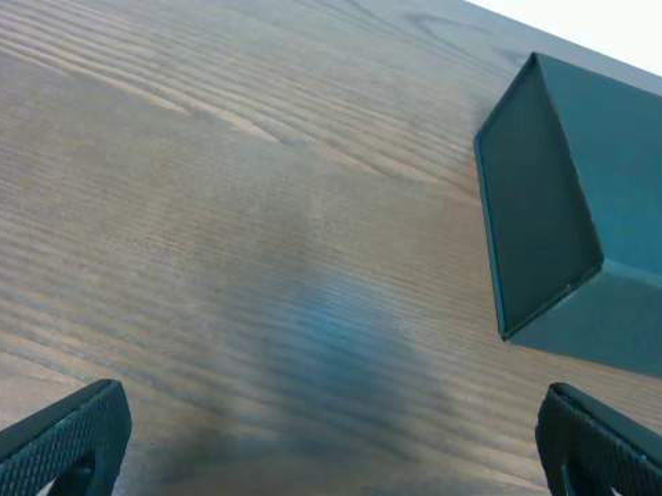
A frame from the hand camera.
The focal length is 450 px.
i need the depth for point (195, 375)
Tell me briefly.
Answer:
It's about 0.201m away.
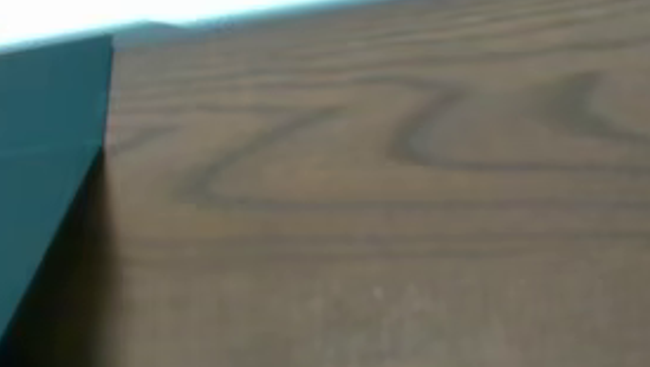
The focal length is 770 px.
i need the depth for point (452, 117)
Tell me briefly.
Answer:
It's about 0.432m away.
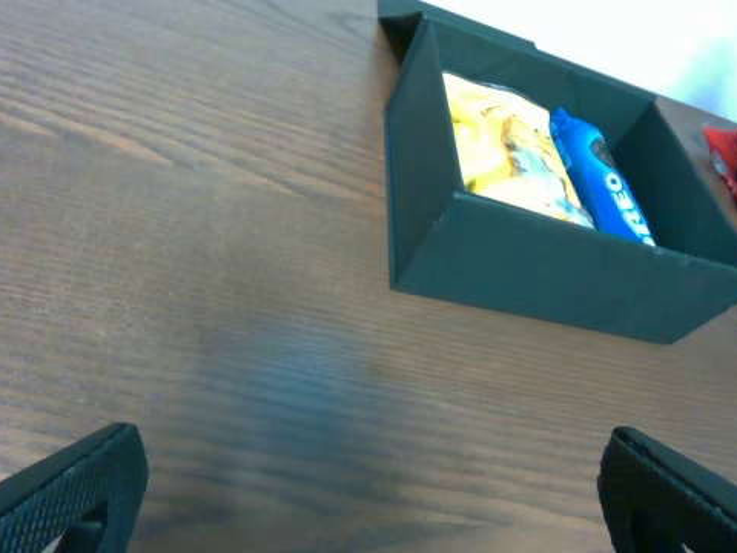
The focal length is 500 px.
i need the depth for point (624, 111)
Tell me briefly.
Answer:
It's about 0.393m away.
